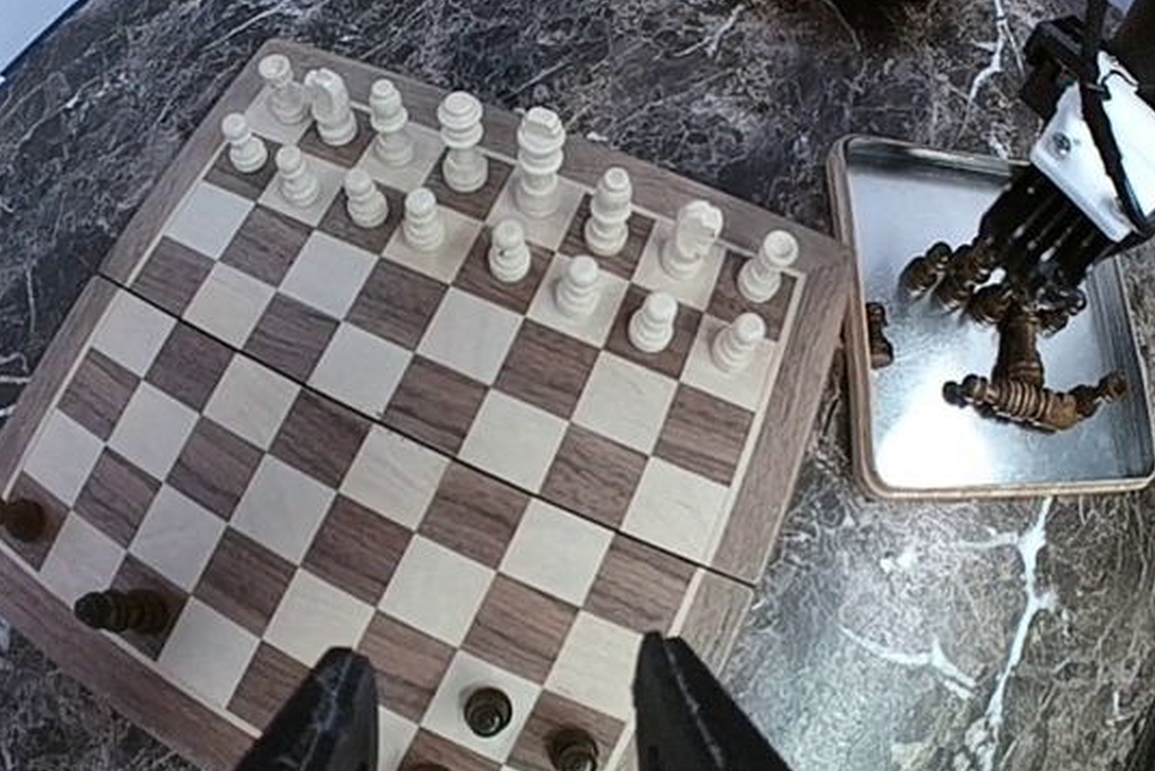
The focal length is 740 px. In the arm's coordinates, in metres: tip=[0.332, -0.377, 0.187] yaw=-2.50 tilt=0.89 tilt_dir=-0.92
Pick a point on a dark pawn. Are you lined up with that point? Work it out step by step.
Dark pawn: at (20, 517)
Where the gripper would land if lowered vertically: (508, 650)
Gap right in the picture ≈ -0.182 m
Gap up in the picture ≈ 0.034 m
Picture right, in the arm's axes = (cos(yaw), sin(yaw)) = (cos(-2.50), sin(-2.50)) = (-0.801, -0.598)
Picture up, in the arm's axes = (-sin(yaw), cos(yaw)) = (0.598, -0.801)
Move = gap right × picture right + gap up × picture up = -0.182 × (-0.801, -0.598) + 0.034 × (0.598, -0.801) = (0.166, 0.082) m
Target = tip + move = (0.332, -0.377) + (0.166, 0.082) = (0.498, -0.295) m
Distance to move = √(0.166² + 0.082²) = 0.185 m
Lined up (within 0.02 m)? 0.185 ≥ 0.02, so no
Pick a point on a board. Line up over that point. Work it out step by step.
Board: at (299, 426)
Where the gripper would land if lowered vertically: (508, 650)
Gap right in the picture ≈ -0.075 m
Gap up in the picture ≈ 0.077 m
Picture right, in the arm's axes = (cos(yaw), sin(yaw)) = (cos(-2.50), sin(-2.50)) = (-0.801, -0.598)
Picture up, in the arm's axes = (-sin(yaw), cos(yaw)) = (0.598, -0.801)
Move = gap right × picture right + gap up × picture up = -0.075 × (-0.801, -0.598) + 0.077 × (0.598, -0.801) = (0.106, -0.017) m
Target = tip + move = (0.332, -0.377) + (0.106, -0.017) = (0.438, -0.394) m
Distance to move = √(0.106² + (-0.017)²) = 0.107 m
Lined up already (within 0.02 m)? 0.107 ≥ 0.02, so no
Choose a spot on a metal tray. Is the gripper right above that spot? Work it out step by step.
Metal tray: at (903, 199)
Where the gripper would land if lowered vertically: (508, 650)
Gap right in the picture ≈ 0.193 m
Gap up in the picture ≈ 0.184 m
Picture right, in the arm's axes = (cos(yaw), sin(yaw)) = (cos(-2.50), sin(-2.50)) = (-0.801, -0.598)
Picture up, in the arm's axes = (-sin(yaw), cos(yaw)) = (0.598, -0.801)
Move = gap right × picture right + gap up × picture up = 0.193 × (-0.801, -0.598) + 0.184 × (0.598, -0.801) = (-0.045, -0.263) m
Target = tip + move = (0.332, -0.377) + (-0.045, -0.263) = (0.287, -0.640) m
Distance to move = √((-0.045)² + (-0.263)²) = 0.267 m
Lined up (within 0.02 m)? 0.267 ≥ 0.02, so no
